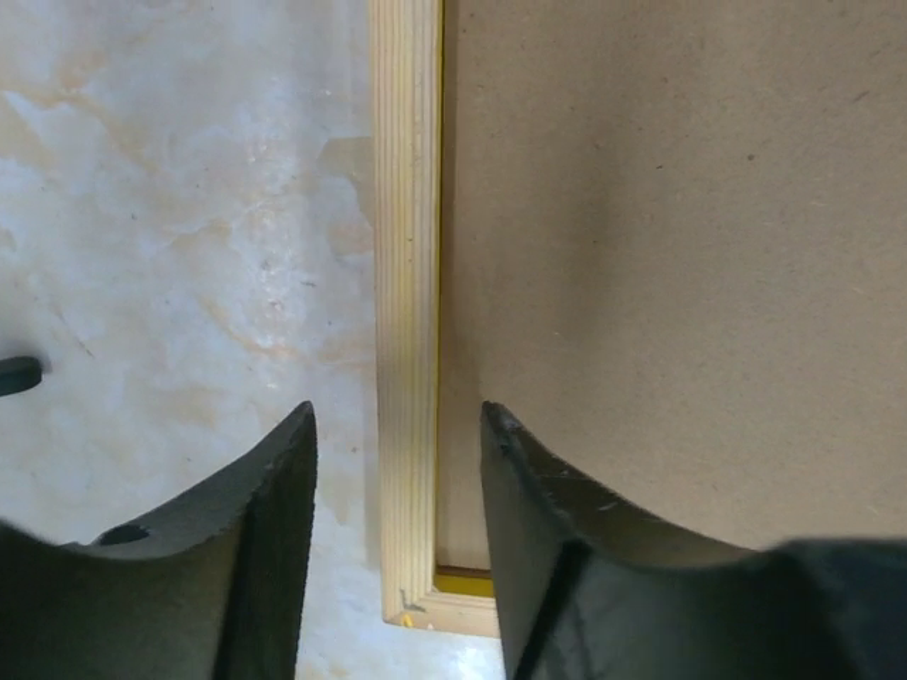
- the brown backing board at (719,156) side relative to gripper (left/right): Right.
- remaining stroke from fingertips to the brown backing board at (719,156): 4.1 centimetres.
